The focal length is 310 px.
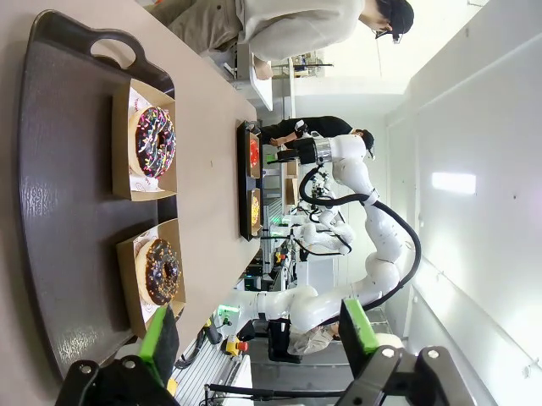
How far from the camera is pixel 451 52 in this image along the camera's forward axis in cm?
236.6

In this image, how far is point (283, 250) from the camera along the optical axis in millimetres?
2969

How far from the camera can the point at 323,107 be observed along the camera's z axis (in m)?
4.444

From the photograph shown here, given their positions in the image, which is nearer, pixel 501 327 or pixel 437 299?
pixel 501 327

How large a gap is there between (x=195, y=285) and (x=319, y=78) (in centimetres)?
414.8

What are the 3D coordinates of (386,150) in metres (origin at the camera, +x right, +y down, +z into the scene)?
(2.036, -0.994, 4.839)

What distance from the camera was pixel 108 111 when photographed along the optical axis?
0.331 meters

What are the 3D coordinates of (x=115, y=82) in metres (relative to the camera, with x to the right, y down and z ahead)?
(-0.193, -0.163, 0.340)

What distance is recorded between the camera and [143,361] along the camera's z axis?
0.292 ft

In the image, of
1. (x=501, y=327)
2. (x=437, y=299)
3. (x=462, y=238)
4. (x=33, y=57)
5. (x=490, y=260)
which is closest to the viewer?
(x=33, y=57)

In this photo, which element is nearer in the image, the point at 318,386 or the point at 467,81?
the point at 467,81

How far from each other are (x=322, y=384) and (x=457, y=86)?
3912 millimetres

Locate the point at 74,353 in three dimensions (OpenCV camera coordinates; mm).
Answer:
(-201, 152, 254)

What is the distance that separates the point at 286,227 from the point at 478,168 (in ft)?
6.355

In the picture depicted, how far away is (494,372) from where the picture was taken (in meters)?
1.714

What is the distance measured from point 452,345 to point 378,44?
4.012 metres

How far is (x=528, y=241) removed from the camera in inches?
60.63

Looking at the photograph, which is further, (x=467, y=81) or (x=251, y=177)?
(x=467, y=81)

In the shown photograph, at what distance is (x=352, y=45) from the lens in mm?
3889

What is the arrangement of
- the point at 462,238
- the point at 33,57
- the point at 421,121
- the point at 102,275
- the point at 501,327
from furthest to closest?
the point at 421,121
the point at 462,238
the point at 501,327
the point at 102,275
the point at 33,57

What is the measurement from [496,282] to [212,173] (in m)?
2.410

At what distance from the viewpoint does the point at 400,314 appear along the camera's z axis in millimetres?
4326

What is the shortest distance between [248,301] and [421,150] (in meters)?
3.413
